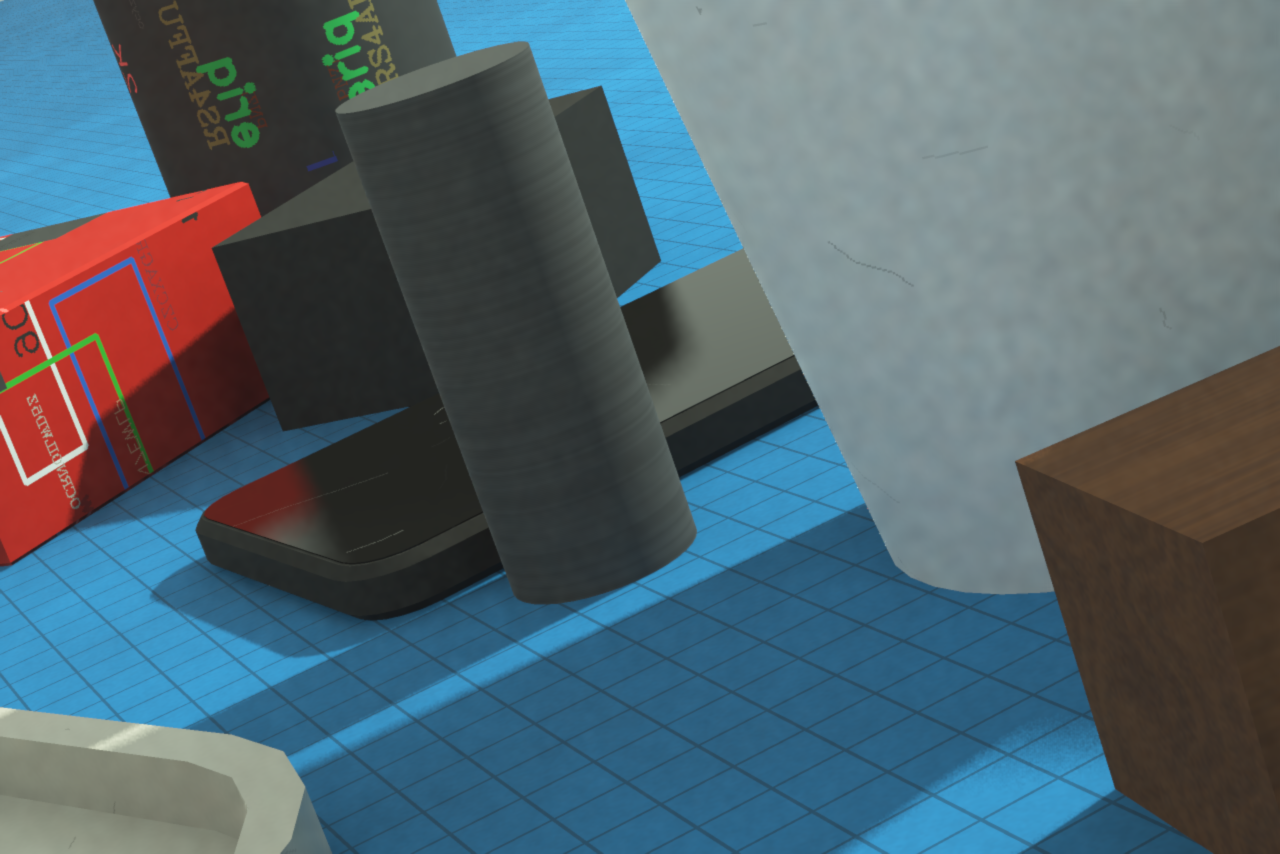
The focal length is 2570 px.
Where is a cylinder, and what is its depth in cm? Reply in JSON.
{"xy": [520, 323], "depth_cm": 30.9}
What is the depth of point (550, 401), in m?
0.312
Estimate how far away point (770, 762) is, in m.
0.255
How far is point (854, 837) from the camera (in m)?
0.234
